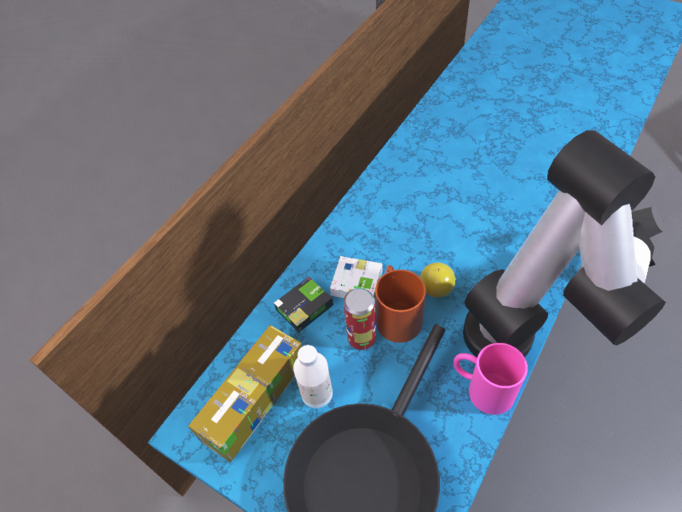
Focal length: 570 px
[request] Is the spot at x=225, y=352 or is the spot at x=398, y=124 the farther one from the camera?
[reply] spot at x=398, y=124
[request] Ranking the spot at x=362, y=293 and the spot at x=593, y=465 by distance from the camera, which comes out farther?
[reply] spot at x=593, y=465
[request] In the actual world, the can seen at x=360, y=318 is how far from the spot at x=398, y=124, in m? Just the number.
[reply] 1.08
